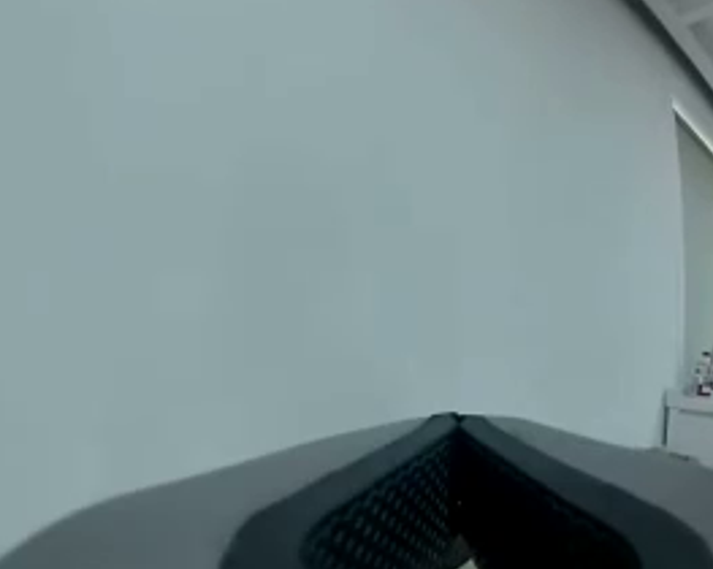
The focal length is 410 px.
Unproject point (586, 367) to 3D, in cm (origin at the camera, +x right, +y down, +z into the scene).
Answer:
(71.8, 28.8, 116.7)

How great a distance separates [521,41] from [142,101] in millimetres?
1065

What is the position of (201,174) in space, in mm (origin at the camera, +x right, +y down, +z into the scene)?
(-267, -178, 684)

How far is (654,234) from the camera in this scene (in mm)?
1427

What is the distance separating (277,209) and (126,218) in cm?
25.4

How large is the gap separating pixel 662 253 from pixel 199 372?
1.788 metres

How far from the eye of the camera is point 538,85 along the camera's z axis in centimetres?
108.6

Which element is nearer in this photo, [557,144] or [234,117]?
[234,117]

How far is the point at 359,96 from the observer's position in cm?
81.3

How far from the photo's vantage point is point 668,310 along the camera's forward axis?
57.99 inches

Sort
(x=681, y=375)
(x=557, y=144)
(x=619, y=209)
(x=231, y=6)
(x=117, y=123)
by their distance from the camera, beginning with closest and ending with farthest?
(x=117, y=123) → (x=231, y=6) → (x=557, y=144) → (x=619, y=209) → (x=681, y=375)

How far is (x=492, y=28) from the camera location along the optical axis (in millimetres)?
993

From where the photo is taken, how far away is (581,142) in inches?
46.56

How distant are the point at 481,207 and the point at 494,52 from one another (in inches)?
18.92

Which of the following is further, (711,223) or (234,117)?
(711,223)

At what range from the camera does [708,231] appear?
2304 mm

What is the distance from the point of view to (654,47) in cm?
156.6

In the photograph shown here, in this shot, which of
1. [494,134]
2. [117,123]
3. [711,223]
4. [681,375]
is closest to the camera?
[117,123]

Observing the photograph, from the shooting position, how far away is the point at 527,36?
3.502ft

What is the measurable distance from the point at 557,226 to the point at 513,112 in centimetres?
37.0

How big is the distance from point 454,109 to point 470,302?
1.581 ft

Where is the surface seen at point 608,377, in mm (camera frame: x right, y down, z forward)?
(847, 354, 1232)

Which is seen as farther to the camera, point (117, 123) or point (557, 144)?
point (557, 144)
